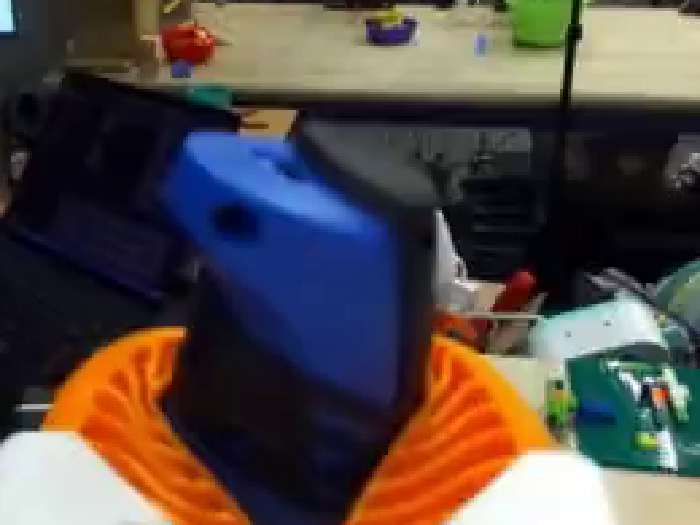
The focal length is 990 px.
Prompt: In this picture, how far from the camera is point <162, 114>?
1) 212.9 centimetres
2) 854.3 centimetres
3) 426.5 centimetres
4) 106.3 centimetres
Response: 4

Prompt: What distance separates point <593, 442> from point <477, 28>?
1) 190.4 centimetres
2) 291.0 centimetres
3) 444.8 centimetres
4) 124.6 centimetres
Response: 1

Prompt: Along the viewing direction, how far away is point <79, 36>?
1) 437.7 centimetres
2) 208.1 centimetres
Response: 2

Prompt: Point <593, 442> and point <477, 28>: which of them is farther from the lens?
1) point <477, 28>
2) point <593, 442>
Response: 1

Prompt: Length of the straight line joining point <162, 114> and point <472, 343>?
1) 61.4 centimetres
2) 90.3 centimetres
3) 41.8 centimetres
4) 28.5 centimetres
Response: 3

